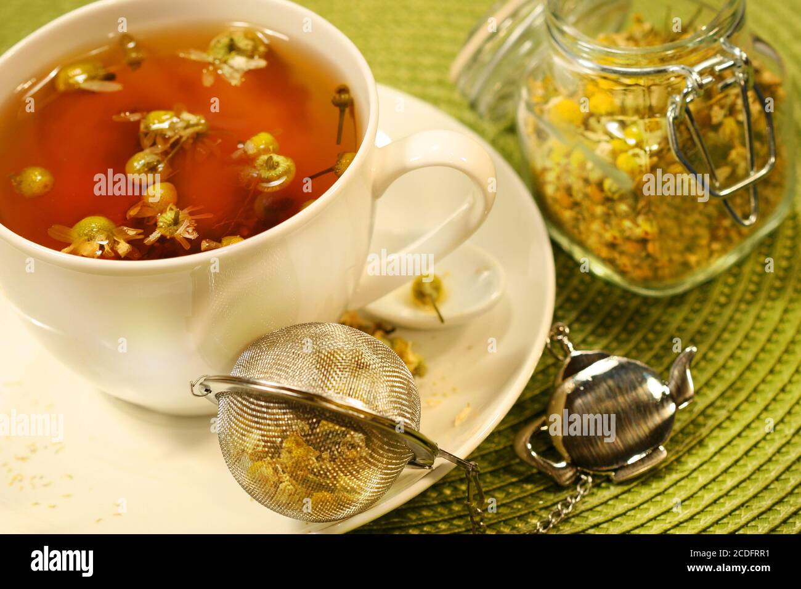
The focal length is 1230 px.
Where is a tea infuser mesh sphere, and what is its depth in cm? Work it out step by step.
Position in the image: (321, 421)
Opposite edges: (196, 381), (475, 474)
Apparent size = √((475 − 196)² + (474 − 381)²) = 294 px
Actual size ≈ 6.3 cm
Distance from the camera = focal length × actual size / apparent size = 1230 × 6.3 / 294 = 26.4 cm
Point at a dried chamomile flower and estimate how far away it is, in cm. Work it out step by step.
Position in the image: (97, 238)
Opposite edges: (47, 232), (141, 238)
Apparent size = √((141 − 47)² + (238 − 232)²) = 94 px
Actual size ≈ 2.0 cm
Distance from the camera = focal length × actual size / apparent size = 1230 × 2.0 / 94 = 26.2 cm
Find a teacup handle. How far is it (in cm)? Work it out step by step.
Position in the image: (456, 221)
Opposite edges: (357, 308), (461, 135)
Apparent size = √((461 − 357)² + (308 − 135)²) = 202 px
Actual size ≈ 4.5 cm
Distance from the camera = focal length × actual size / apparent size = 1230 × 4.5 / 202 = 27.4 cm
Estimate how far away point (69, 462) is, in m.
0.280
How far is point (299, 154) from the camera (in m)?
0.281
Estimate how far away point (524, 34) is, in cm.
34.6
